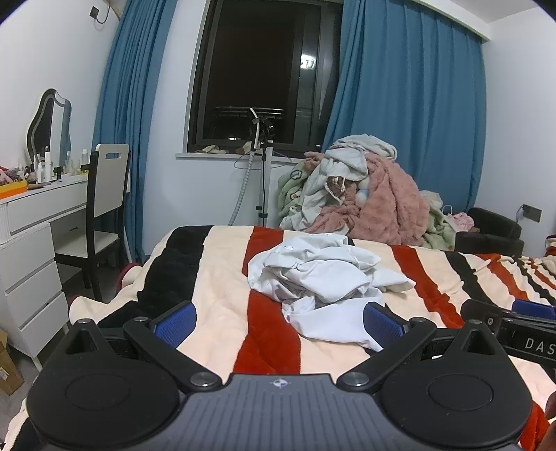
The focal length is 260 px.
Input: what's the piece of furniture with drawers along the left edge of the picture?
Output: it's a white dresser or vanity with stuff sitting on top.
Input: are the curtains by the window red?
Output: no, they're blue
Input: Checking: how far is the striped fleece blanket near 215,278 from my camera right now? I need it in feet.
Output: 1.6
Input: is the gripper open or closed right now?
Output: it's open
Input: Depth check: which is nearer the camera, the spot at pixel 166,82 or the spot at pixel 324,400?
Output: spot at pixel 324,400
